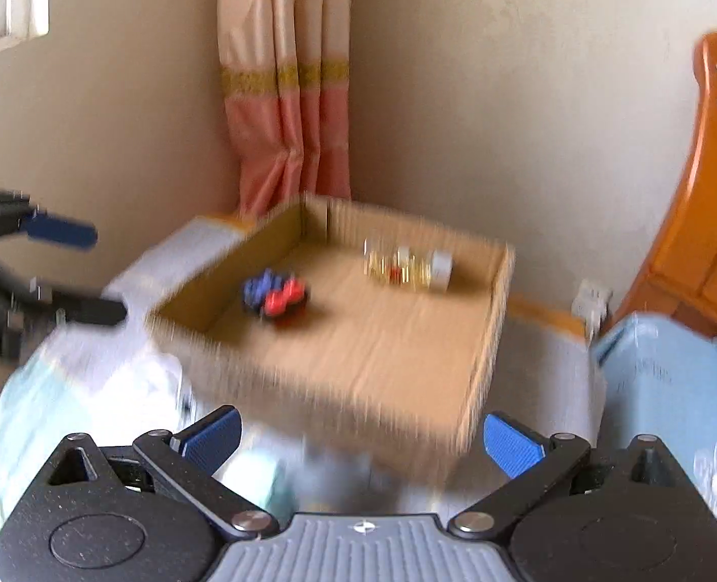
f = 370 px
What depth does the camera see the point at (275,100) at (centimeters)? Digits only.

61.9

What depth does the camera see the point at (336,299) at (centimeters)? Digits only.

38.7

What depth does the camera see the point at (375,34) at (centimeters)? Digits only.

76.3

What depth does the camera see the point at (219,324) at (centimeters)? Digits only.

34.7

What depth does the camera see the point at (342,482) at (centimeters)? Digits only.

21.5

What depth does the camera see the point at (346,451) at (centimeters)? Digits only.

24.6

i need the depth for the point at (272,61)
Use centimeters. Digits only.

56.4

